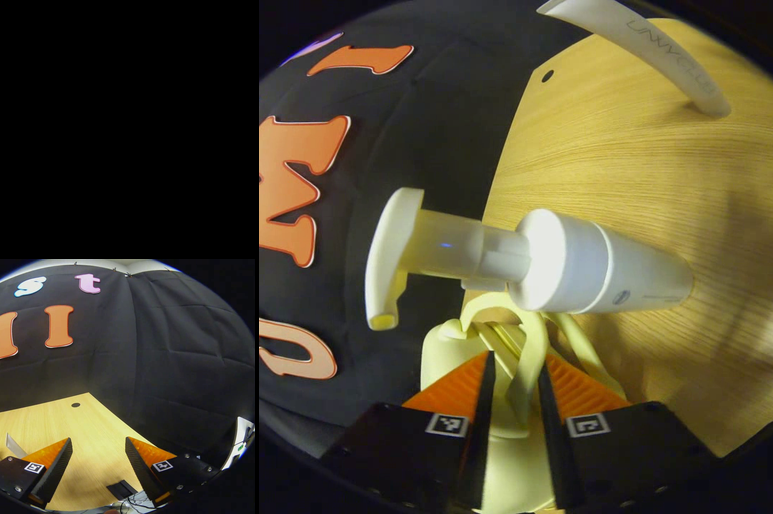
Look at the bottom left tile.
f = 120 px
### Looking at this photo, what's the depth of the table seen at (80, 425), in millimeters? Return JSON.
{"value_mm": 427}

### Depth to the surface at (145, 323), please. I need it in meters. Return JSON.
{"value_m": 0.584}

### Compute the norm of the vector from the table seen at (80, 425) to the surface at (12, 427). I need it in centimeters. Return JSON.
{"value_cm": 35.9}

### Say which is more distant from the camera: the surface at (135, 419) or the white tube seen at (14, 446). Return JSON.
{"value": "surface at (135, 419)"}

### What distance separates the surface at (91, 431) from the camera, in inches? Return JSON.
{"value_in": 15.9}

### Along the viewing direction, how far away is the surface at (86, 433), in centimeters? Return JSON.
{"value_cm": 38.5}

